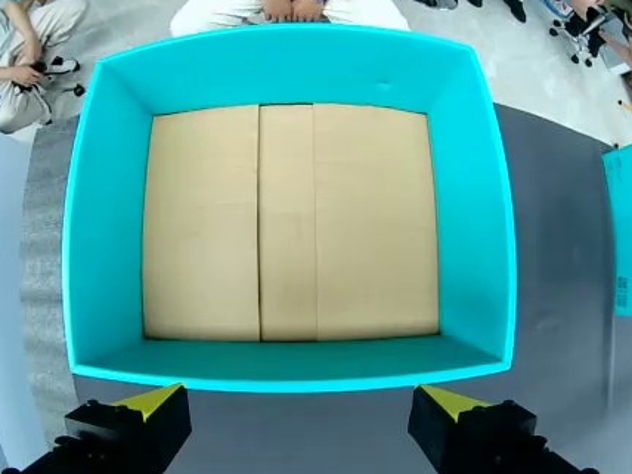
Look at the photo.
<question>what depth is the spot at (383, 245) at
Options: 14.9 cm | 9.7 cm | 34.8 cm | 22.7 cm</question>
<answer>34.8 cm</answer>
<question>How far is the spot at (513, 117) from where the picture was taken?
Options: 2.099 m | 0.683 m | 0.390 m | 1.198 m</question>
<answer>0.390 m</answer>
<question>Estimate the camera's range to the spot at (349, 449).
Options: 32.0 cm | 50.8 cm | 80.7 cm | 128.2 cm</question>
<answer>32.0 cm</answer>
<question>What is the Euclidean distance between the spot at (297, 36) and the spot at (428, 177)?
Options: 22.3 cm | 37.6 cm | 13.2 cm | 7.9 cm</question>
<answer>22.3 cm</answer>
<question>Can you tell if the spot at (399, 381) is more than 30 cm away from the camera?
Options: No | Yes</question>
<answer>No</answer>
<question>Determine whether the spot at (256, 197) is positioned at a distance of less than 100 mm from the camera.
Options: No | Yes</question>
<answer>No</answer>
